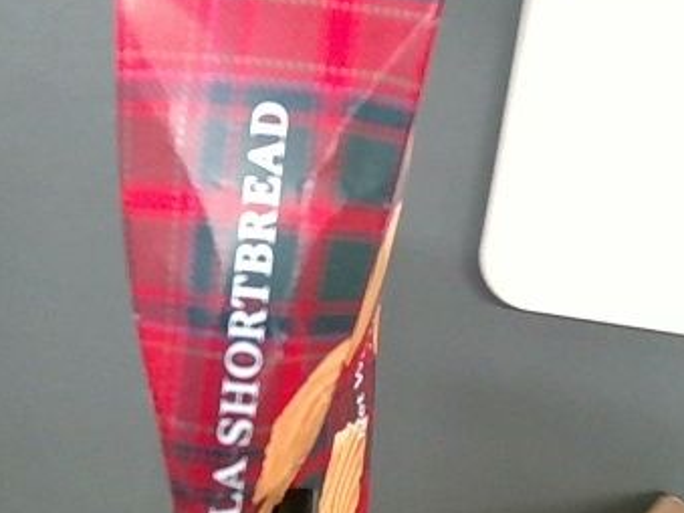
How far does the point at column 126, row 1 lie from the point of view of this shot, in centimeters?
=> 10.4cm.
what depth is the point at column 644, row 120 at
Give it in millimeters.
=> 500mm.
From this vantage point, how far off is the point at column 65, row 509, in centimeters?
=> 53.1cm.
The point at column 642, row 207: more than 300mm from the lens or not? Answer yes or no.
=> Yes.
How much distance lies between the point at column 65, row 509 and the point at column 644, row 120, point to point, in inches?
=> 18.3in.
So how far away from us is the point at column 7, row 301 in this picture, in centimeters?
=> 51.4cm.
